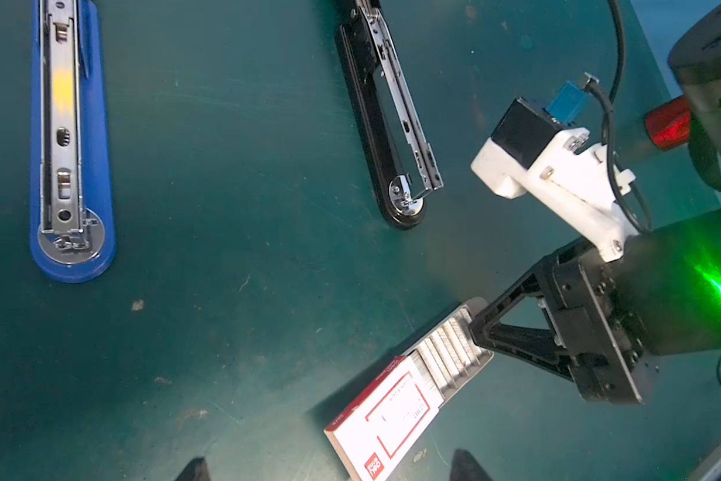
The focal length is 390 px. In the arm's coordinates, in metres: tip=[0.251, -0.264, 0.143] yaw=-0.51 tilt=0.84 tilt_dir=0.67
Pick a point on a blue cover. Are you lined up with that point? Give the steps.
Blue cover: at (95, 123)
Going straight down, the gripper lands at: (227, 409)
Gap right in the image ≈ -0.079 m
Gap up in the image ≈ 0.135 m
Image right, in the arm's axes = (cos(yaw), sin(yaw)) = (cos(-0.51), sin(-0.51)) = (0.873, -0.488)
Image up, in the arm's axes = (-sin(yaw), cos(yaw)) = (0.488, 0.873)
Move = gap right × image right + gap up × image up = -0.079 × (0.873, -0.488) + 0.135 × (0.488, 0.873) = (-0.003, 0.156) m
New position = tip + move = (0.251, -0.264) + (-0.003, 0.156) = (0.248, -0.108) m
Distance to move = √((-0.003)² + 0.156²) = 0.156 m
Lined up (within 0.02 m)? 0.156 ≥ 0.02, so no
